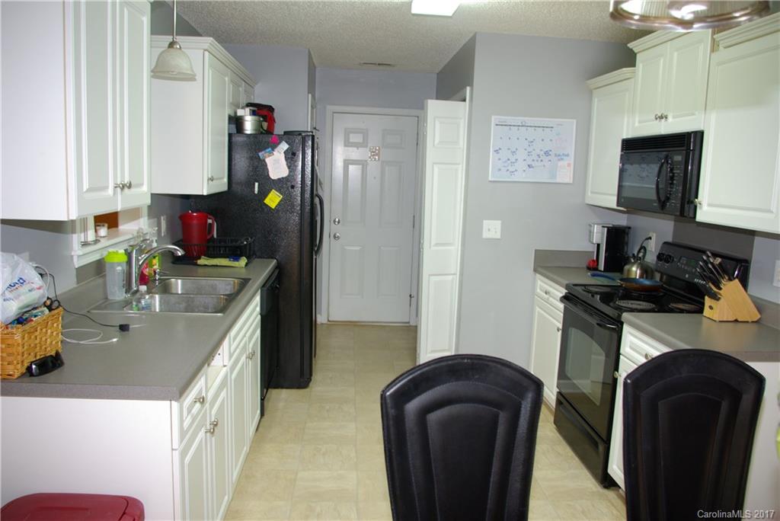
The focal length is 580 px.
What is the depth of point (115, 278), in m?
2.67
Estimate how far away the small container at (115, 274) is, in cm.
271.6
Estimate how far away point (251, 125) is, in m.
3.92
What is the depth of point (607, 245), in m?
3.99
